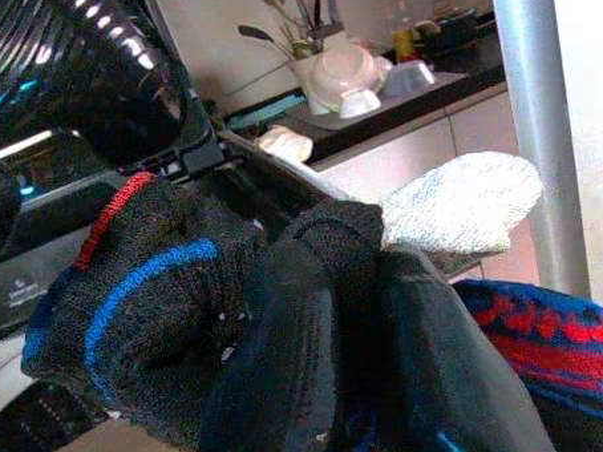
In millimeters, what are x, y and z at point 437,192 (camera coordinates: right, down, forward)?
(28, -7, 109)

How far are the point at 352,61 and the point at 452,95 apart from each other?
0.751 feet

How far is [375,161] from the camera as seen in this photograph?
1.031 metres

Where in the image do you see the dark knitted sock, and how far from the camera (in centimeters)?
(149, 301), 10.1 centimeters

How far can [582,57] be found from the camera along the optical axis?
23.4cm

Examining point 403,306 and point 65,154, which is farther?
point 65,154

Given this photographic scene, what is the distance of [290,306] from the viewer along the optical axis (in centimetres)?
7.2

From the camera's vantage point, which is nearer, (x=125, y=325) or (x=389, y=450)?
(x=389, y=450)

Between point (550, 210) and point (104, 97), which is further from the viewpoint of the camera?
point (104, 97)

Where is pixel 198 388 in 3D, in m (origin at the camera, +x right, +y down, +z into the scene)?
(-0.020, 0.031, 0.101)

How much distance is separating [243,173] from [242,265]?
1.632ft

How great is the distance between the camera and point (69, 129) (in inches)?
22.72

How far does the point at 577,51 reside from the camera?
23.4cm

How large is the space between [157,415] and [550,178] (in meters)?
0.260

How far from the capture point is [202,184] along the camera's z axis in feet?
2.165

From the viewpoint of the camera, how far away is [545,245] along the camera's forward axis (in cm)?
32.0

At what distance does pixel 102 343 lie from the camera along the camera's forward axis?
0.331ft
